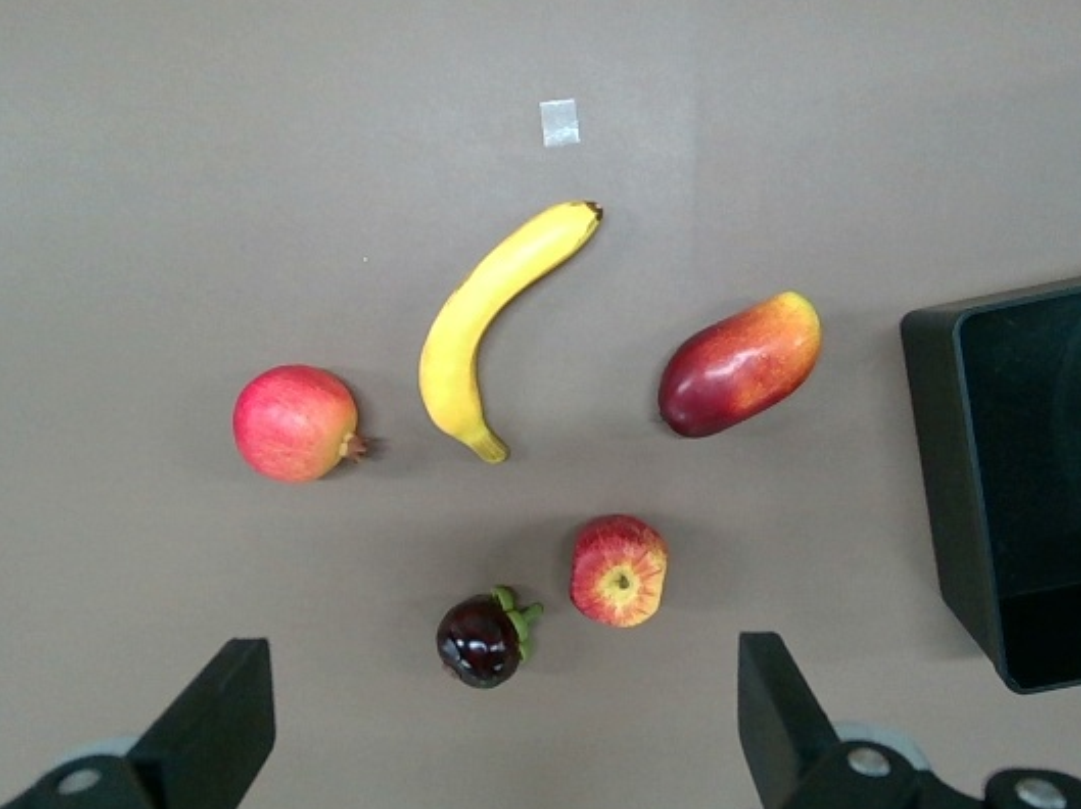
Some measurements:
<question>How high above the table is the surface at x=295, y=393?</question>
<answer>Approximately 5.6 centimeters.</answer>
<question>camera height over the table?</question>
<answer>Approximately 55.0 centimeters.</answer>
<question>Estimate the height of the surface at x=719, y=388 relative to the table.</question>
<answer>Approximately 5.7 centimeters.</answer>
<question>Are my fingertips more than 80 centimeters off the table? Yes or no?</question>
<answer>No.</answer>
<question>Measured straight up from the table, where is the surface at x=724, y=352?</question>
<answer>Approximately 5.4 centimeters.</answer>
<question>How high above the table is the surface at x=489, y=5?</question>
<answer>Approximately 0.0 centimeters.</answer>
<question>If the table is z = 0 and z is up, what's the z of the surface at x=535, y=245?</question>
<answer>Approximately 3.4 centimeters.</answer>
